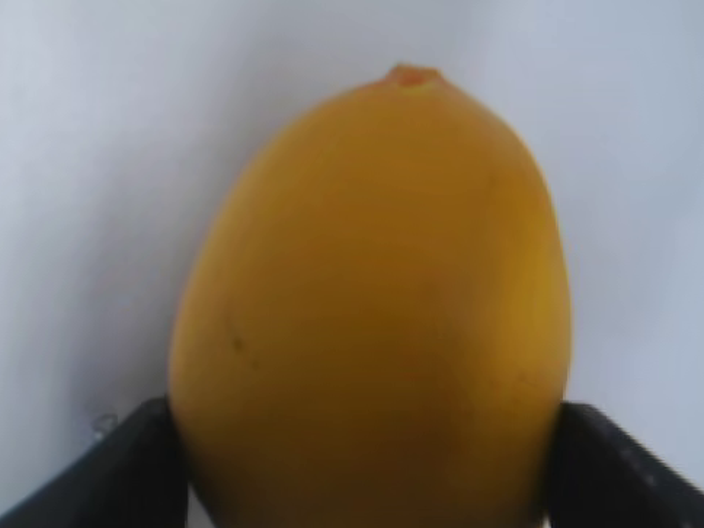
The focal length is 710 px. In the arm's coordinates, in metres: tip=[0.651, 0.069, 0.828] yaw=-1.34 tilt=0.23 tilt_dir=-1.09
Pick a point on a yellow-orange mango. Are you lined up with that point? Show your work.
Yellow-orange mango: pixel (374, 345)
Where the gripper would land: (363, 451)
Error right in the picture ≈ -0.004 m
Error up in the picture ≈ 0.030 m
Picture right, in the arm's axes = (cos(yaw), sin(yaw)) = (cos(-1.34), sin(-1.34)) = (0.229, -0.973)
Picture up, in the arm's axes = (-sin(yaw), cos(yaw)) = (0.973, 0.229)
Move = error right × picture right + error up × picture up = -0.004 × (0.229, -0.973) + 0.030 × (0.973, 0.229) = (0.028, 0.011) m
Goal = tip + move = (0.651, 0.069) + (0.028, 0.011) = (0.679, 0.080) m
Distance to move = √(0.028² + 0.011²) = 0.030 m
Lined up (within 0.02 m)? 0.030 ≥ 0.02, so no
